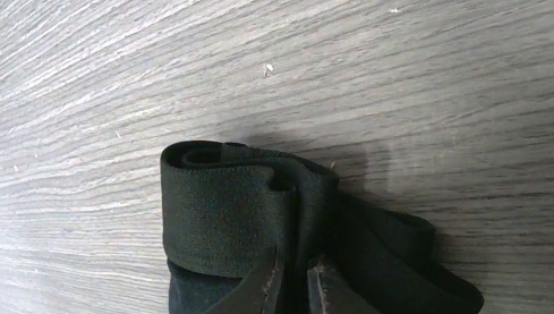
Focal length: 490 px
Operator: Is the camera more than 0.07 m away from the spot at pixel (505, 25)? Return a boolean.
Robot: true
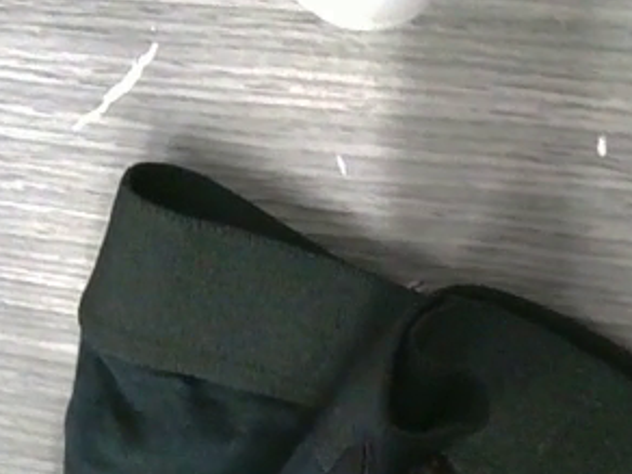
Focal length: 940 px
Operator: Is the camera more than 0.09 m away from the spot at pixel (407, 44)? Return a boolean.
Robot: true
